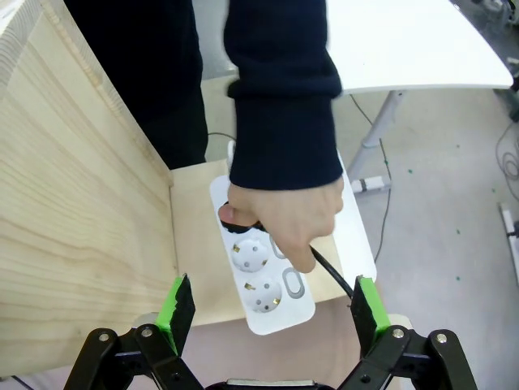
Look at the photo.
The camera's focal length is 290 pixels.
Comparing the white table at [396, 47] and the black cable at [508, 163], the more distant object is the black cable.
